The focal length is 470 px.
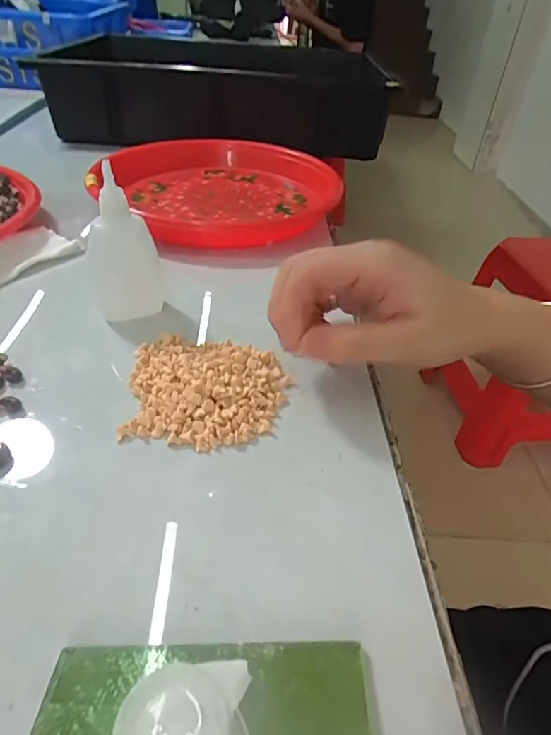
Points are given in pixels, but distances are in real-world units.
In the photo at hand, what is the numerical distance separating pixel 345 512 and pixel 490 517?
1.296 metres

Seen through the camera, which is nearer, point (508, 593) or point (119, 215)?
point (119, 215)

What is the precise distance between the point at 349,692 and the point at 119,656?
2.99 inches

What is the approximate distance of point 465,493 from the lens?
133.8 centimetres

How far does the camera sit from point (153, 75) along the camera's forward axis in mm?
545

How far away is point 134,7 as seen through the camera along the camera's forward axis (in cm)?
109.7

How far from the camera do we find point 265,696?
0.149 meters

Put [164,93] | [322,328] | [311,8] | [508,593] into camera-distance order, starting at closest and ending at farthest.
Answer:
1. [322,328]
2. [164,93]
3. [508,593]
4. [311,8]

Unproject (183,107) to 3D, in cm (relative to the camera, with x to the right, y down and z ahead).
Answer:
(-12.1, -34.2, 61.9)

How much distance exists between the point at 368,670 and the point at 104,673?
0.087m

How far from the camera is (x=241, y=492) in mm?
216

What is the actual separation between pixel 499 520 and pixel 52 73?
1.397m

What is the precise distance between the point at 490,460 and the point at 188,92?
1.181 meters

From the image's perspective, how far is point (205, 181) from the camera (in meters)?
0.507

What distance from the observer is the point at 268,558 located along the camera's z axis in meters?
0.194

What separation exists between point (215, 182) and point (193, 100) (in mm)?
177

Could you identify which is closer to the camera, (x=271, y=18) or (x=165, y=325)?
(x=165, y=325)

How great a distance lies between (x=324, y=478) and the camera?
22.4 centimetres

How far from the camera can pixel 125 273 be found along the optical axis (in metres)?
0.294

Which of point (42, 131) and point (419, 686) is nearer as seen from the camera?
point (419, 686)

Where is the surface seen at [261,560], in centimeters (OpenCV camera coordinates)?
(-0.6, 7.9, 19.3)

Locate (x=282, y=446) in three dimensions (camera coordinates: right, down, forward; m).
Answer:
(0.004, 0.040, 0.238)

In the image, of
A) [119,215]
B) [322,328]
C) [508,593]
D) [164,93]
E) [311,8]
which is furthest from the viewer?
[311,8]
